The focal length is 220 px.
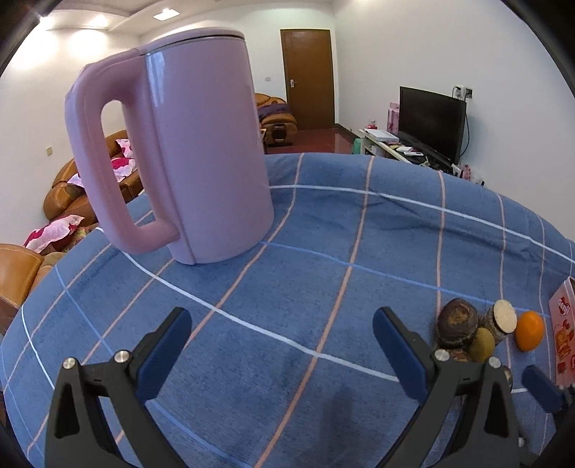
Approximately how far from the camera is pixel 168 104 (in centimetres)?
11.8

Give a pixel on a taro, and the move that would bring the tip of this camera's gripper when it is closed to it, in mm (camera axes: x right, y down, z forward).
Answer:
(456,320), offset (130, 20, -14)

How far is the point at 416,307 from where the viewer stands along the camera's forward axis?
0.154m

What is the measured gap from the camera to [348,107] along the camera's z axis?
297.8 cm

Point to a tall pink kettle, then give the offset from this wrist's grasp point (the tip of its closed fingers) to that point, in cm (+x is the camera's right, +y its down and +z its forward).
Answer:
(201, 144), offset (-6.0, -11.3, 1.8)

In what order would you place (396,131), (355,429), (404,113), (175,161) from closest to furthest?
(355,429) < (175,161) < (404,113) < (396,131)

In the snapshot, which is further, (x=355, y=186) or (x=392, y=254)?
(x=355, y=186)

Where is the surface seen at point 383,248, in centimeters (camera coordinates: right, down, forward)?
(10.2, 0.2, 20.2)

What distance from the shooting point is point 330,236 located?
225mm

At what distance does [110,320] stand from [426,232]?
1.099ft

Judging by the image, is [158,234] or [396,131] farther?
[396,131]

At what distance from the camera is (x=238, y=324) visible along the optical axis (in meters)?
0.159

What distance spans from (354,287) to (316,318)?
0.146ft

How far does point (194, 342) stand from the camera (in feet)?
0.481

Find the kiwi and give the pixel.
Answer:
(482, 345)

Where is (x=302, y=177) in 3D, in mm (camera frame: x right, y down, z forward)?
(26, -85, 264)

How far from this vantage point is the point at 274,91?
10.557 feet

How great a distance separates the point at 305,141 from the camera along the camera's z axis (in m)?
3.153

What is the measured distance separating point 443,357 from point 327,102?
438.9 cm

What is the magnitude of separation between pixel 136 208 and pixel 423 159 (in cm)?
163.1
